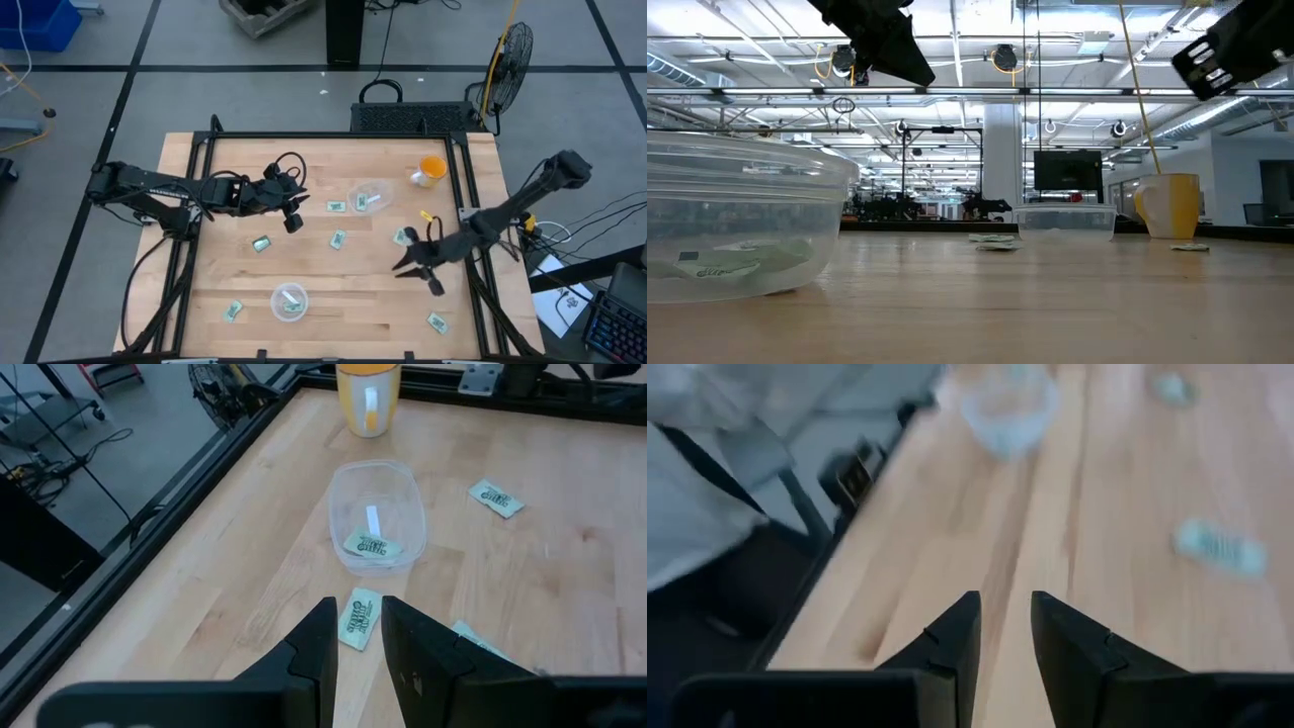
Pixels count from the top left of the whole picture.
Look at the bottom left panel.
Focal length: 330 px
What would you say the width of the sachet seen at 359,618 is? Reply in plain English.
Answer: Somewhere near 1.3 inches.
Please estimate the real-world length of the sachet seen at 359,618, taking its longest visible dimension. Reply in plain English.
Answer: That's around 2.4 inches.
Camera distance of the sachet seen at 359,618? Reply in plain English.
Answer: That's 12.7 inches.
